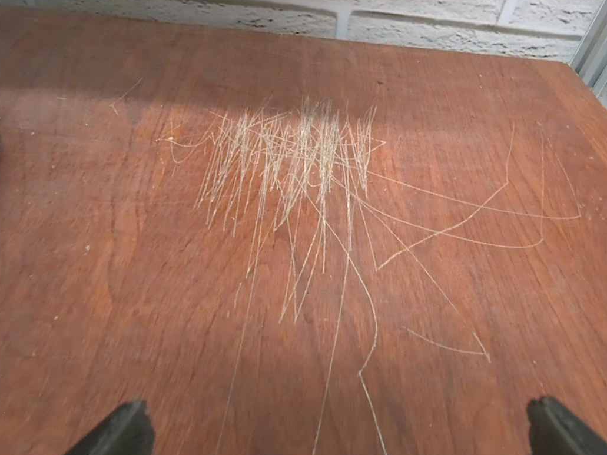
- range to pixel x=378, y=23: 38.6 cm
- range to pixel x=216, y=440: 16.6 cm
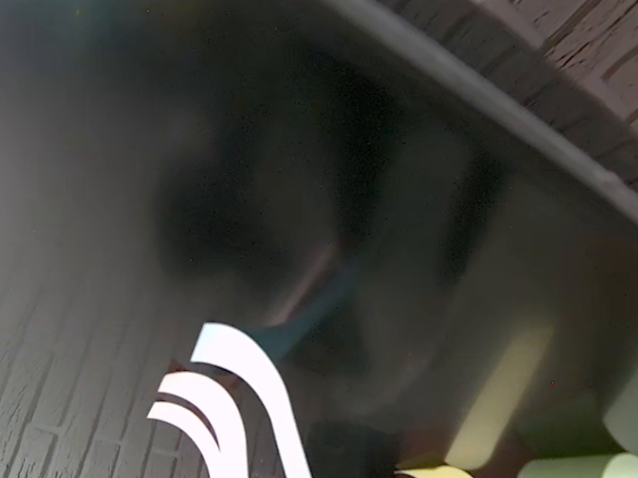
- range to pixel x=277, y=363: 10.0 cm
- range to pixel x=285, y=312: 8.5 cm
